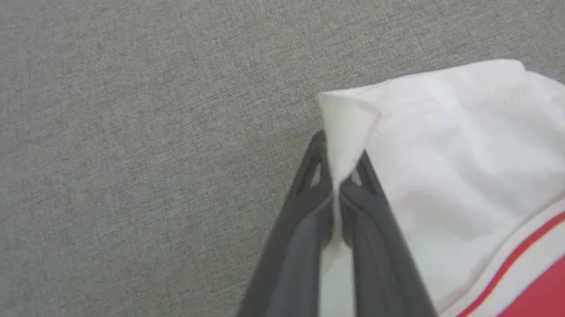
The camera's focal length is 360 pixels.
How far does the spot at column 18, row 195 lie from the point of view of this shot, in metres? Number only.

0.194

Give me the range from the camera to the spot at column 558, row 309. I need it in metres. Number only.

0.134

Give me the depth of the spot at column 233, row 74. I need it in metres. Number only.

0.178

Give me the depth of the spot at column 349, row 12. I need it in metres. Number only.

0.171

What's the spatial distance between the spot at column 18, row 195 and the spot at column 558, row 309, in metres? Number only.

0.254

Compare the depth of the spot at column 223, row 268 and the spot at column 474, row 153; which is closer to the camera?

spot at column 474, row 153

